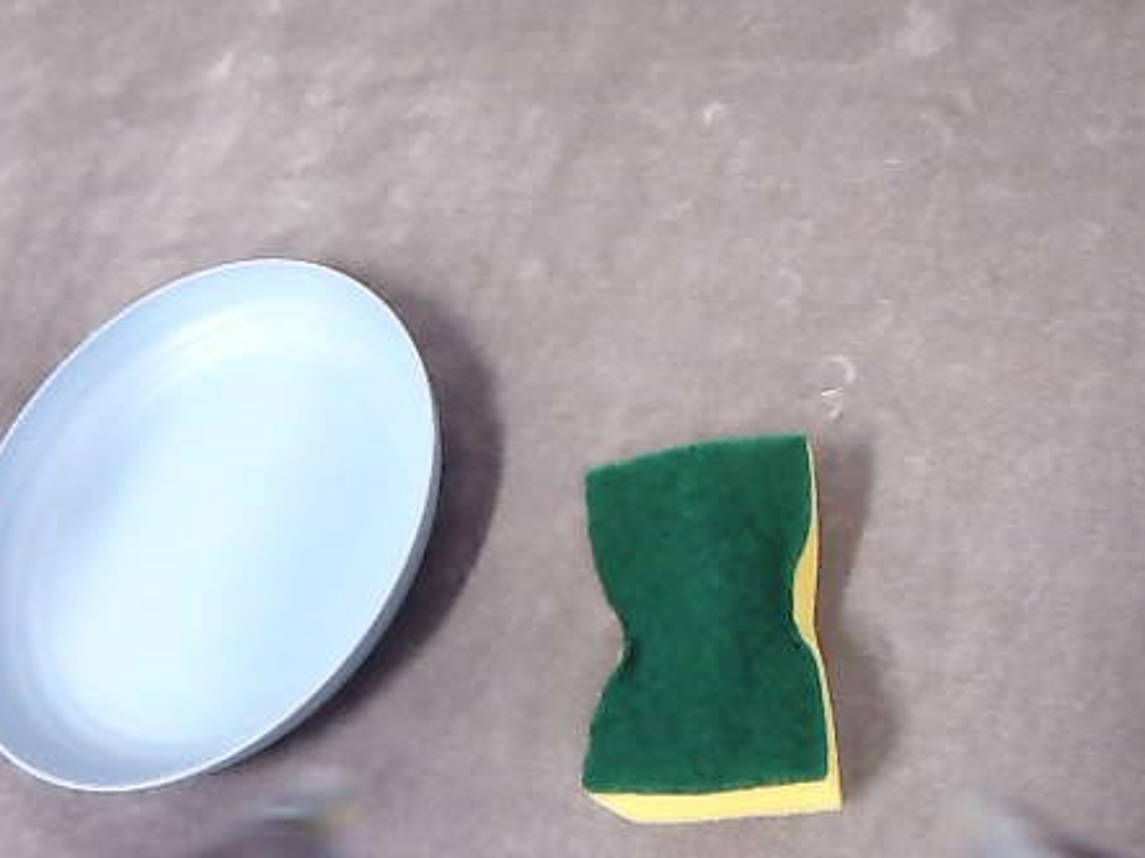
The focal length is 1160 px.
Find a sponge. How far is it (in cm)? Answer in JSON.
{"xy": [714, 724], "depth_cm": 30.1}
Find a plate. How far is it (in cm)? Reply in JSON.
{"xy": [197, 531], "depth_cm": 43.4}
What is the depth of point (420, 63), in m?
0.49
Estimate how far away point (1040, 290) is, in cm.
35.1
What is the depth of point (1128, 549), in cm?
31.6
